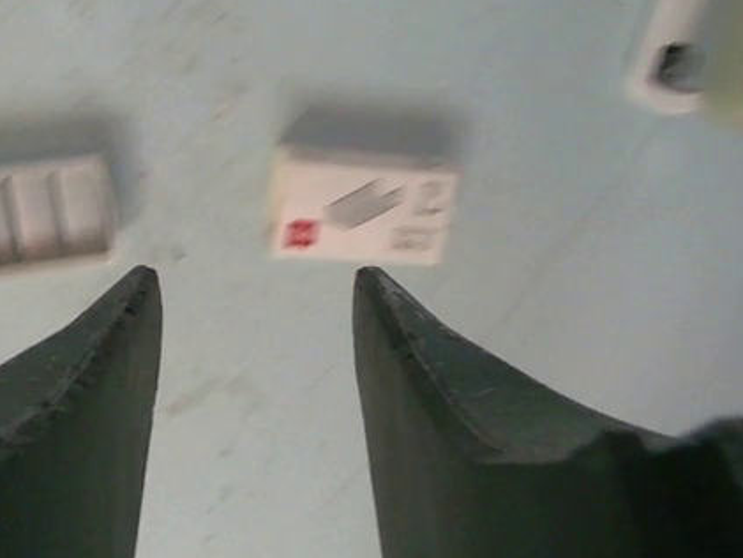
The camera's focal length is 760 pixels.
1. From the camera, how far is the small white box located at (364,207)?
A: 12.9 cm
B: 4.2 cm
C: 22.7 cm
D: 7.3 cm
C
